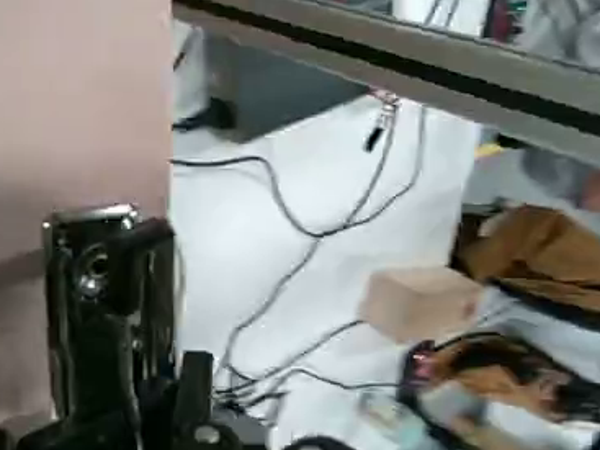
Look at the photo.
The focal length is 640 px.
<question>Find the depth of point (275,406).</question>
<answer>1054 mm</answer>
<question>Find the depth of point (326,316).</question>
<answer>1069 mm</answer>
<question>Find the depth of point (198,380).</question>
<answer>136 mm</answer>
